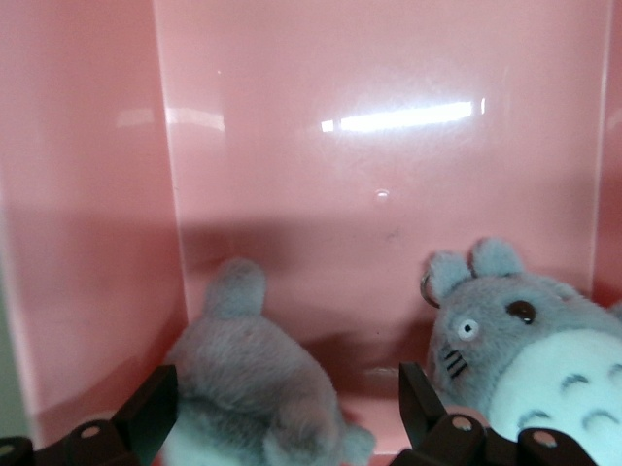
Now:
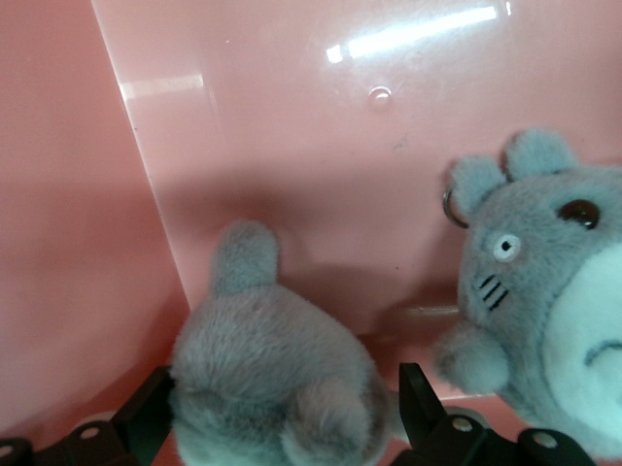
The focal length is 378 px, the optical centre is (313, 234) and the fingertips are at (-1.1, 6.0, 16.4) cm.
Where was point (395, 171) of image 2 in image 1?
[385, 254]
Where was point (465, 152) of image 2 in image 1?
[442, 248]
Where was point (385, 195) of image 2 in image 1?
[375, 273]
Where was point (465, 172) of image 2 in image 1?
[440, 264]
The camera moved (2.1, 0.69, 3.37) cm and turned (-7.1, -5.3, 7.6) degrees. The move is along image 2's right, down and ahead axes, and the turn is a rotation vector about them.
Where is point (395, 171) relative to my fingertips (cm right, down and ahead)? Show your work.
Match in image 1: (385, 254)
Lens distortion: small
Corrected for the turn = (385, 254) rotated by (7.1, 5.3, -7.6) degrees = (421, 195)
Shift in x = 421 - 395 = 26 px
Pixels from centre = 421 - 313 = 108 px
Depth = (focal length * move right - pixels from centre * move ahead) / shift = (378 * 2.1 - 108 * 3.37) / 26 = (793.8 - 363.96) / 26 = 429.84 / 26 = 16.5 cm
Right of the camera = (x - centre x) * depth / focal length = (395 - 313) * 16.5 / 378 = 3.6 cm
Down from the camera = (y - centre y) * depth / focal length = (171 - 234) * 16.5 / 378 = -2.8 cm
From the fingertips = (right, down, depth) - fingertips = (3.6, -2.8, 16.5) - (-1.1, 6.0, 16.4) = (4.7, -8.8, 0.1) cm
If I closed now, would that point be between the fingertips? no
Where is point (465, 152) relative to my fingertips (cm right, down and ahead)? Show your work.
Match in image 1: (442, 248)
Lens distortion: small
Corrected for the turn = (442, 248) rotated by (7.1, 5.3, -7.6) degrees = (481, 180)
Shift in y = 180 - 152 = 28 px
Pixels from centre = 180 - 234 = -54 px
Depth = (focal length * move down - pixels from centre * move ahead) / shift = (378 * 0.69 - (-54) * 3.37) / 28 = (260.82 - (-181.98)) / 28 = 442.8 / 28 = 15.8 cm
Right of the camera = (x - centre x) * depth / focal length = (465 - 313) * 15.8 / 378 = 6.4 cm
Down from the camera = (y - centre y) * depth / focal length = (152 - 234) * 15.8 / 378 = -3.4 cm
From the fingertips = (right, down, depth) - fingertips = (6.4, -3.4, 15.8) - (-1.1, 6.0, 16.4) = (7.5, -9.4, -0.6) cm
If I closed now, would that point be between the fingertips? no
